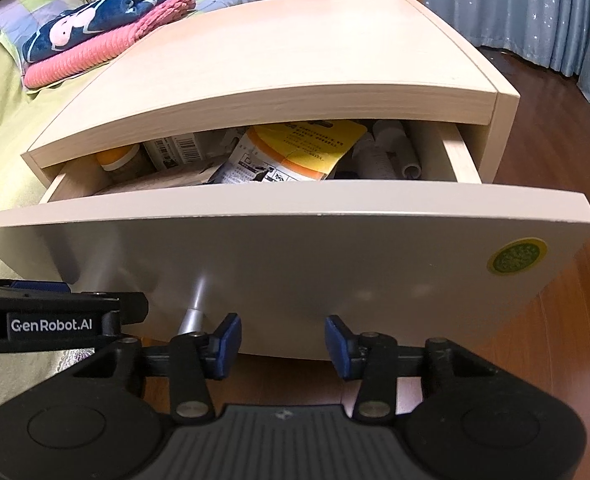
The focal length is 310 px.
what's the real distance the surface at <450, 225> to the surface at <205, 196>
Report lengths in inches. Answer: 3.3 inches
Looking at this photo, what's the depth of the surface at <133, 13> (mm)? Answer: 601 millimetres
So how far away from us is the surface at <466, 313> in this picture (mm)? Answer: 138 millimetres
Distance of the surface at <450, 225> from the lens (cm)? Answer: 9.6 centimetres
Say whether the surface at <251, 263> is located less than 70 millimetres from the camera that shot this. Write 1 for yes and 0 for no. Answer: 0
